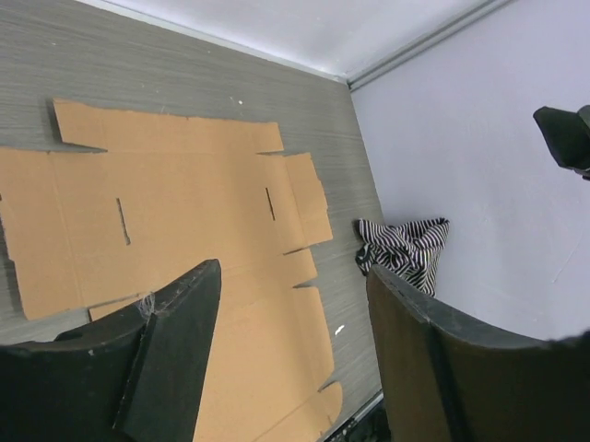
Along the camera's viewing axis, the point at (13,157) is 37.5 cm out.
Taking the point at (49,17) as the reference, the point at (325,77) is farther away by 43.0 cm.
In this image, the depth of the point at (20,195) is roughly 37.2 cm.
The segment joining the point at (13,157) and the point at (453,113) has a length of 81.9 cm.
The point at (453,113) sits 82.4 cm from the camera.
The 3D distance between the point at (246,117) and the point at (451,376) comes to 62.2 cm.
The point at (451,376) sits 6.8 cm from the camera.
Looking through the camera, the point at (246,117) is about 63.9 cm away.
